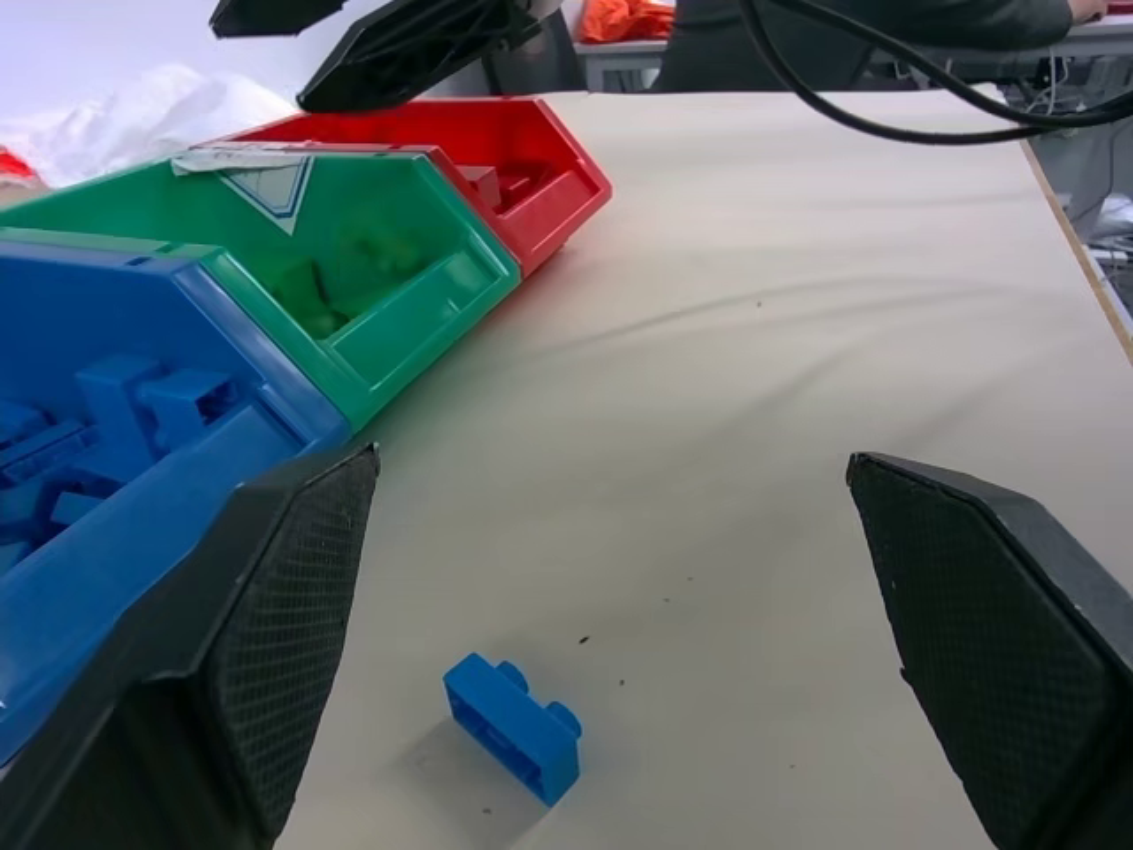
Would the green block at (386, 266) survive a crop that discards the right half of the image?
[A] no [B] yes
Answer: [B]
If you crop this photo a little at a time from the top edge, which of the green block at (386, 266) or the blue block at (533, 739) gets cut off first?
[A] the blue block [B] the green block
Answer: [B]
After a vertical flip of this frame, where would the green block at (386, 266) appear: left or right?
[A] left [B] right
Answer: [A]
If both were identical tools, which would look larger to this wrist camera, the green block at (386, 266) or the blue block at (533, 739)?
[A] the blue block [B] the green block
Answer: [A]
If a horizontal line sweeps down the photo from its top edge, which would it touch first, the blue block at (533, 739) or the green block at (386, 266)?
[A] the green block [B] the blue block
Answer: [A]
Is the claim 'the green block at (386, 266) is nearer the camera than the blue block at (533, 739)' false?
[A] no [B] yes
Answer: [B]
